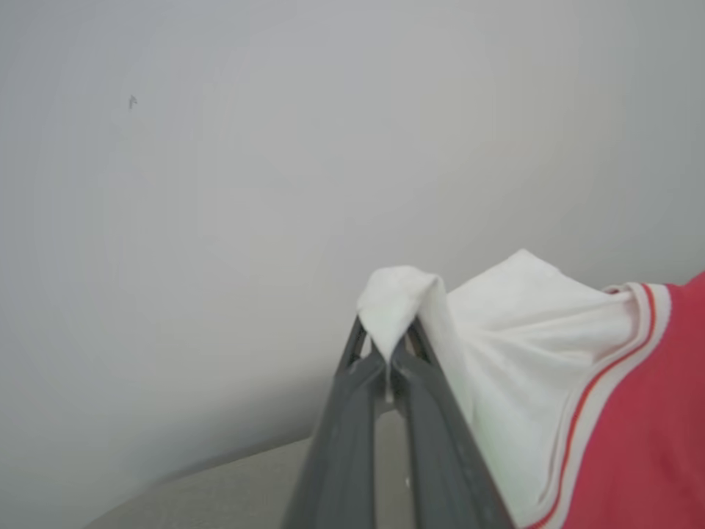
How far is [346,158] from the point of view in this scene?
34.6cm

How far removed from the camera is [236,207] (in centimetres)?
34.5

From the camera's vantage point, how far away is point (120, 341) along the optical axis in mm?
403

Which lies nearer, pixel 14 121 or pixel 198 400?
pixel 14 121

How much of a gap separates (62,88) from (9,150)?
0.211 ft

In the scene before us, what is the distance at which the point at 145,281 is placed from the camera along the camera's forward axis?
0.367 meters

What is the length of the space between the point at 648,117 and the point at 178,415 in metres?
0.687

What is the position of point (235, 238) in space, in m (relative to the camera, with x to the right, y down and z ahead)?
(-0.112, -0.026, 0.361)

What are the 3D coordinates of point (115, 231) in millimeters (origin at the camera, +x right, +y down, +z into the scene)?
(-208, -29, 335)

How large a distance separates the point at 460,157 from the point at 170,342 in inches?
14.75

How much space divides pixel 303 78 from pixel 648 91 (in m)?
0.389

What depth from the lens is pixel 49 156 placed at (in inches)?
11.50

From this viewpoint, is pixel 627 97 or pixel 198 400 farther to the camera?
pixel 198 400

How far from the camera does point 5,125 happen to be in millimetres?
274

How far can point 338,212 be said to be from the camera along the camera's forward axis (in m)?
0.370

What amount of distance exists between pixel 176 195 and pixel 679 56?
21.62 inches

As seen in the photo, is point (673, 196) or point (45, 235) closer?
point (45, 235)

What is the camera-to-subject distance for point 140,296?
37.6 centimetres

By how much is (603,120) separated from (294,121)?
0.347 meters

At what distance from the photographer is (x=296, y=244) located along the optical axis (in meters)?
0.376

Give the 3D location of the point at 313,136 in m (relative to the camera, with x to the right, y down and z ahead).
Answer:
(-0.035, -0.117, 0.328)
